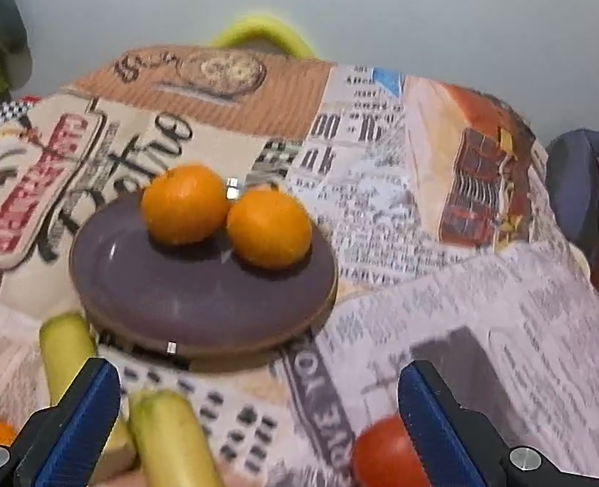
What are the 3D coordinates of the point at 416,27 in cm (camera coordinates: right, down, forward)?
(36.4, -64.7, 122.2)

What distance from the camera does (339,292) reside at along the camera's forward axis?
32.8cm

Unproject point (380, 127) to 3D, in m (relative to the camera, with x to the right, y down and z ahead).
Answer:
(0.100, -0.141, 0.533)

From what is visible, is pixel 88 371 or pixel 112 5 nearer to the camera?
pixel 88 371

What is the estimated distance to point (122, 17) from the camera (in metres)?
1.285

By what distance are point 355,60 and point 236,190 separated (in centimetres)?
106.9

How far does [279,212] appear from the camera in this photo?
322 millimetres

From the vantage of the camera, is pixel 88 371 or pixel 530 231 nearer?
pixel 88 371

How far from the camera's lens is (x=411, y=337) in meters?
0.301

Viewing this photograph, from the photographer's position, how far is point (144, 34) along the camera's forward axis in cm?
131.9

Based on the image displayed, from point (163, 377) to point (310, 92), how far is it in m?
0.458

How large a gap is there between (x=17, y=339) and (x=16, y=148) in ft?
0.888

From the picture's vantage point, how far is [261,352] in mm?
279

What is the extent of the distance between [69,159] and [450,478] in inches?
19.09

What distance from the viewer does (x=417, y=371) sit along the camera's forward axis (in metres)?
0.102

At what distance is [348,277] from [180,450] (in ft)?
0.604

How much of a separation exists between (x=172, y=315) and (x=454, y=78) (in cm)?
129.9

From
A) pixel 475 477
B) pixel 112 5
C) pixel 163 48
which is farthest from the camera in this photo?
pixel 112 5

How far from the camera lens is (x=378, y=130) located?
529 millimetres

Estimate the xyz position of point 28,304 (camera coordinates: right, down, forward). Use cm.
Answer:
(-19.5, 4.4, 28.3)

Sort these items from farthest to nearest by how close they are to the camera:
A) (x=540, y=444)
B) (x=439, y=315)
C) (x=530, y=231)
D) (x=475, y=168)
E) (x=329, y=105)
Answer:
1. (x=329, y=105)
2. (x=475, y=168)
3. (x=530, y=231)
4. (x=439, y=315)
5. (x=540, y=444)

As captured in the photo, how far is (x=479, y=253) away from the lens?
37.3cm

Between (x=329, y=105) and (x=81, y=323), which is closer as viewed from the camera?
(x=81, y=323)
